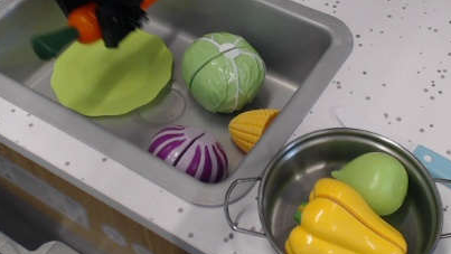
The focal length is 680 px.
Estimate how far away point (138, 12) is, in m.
0.474
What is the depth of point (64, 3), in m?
0.509
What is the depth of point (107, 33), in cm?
49.6
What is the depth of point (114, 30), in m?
0.489
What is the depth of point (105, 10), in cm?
47.6
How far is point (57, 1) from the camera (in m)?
0.513
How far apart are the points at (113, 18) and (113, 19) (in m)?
0.001
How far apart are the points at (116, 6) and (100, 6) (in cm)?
1.5
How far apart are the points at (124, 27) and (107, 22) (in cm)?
3.3
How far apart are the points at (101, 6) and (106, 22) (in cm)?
1.3
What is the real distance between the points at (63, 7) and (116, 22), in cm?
5.6
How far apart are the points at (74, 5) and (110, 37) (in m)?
0.045
